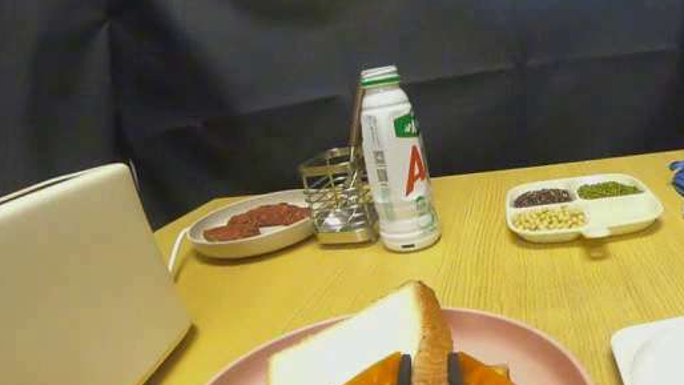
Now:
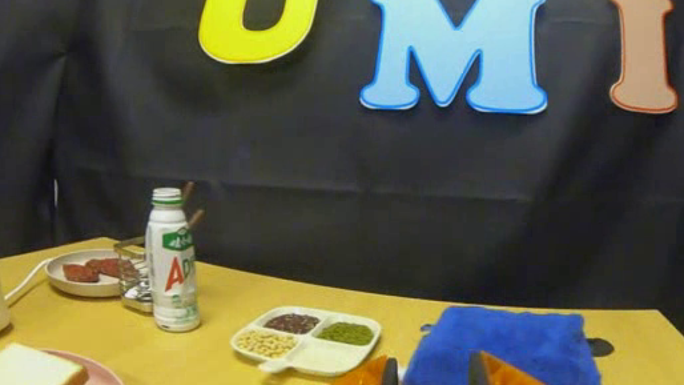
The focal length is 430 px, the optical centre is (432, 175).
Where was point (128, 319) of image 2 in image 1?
[338, 258]
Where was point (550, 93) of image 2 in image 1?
out of view
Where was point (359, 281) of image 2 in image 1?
[536, 160]
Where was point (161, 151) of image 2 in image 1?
[270, 79]
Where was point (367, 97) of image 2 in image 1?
out of view
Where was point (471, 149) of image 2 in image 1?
[610, 10]
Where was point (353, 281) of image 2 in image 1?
[531, 161]
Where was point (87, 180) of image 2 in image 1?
[179, 140]
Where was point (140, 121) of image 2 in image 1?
[233, 56]
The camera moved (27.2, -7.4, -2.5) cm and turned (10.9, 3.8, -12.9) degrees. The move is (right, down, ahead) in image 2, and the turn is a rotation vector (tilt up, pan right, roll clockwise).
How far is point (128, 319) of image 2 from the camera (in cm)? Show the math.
In image 1: (338, 258)
Lens distortion: too large to triangulate
Estimated depth ≈ 45.1 cm
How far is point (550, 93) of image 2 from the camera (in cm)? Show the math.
In image 1: out of view, so can't triangulate
Estimated depth ≈ 75.9 cm
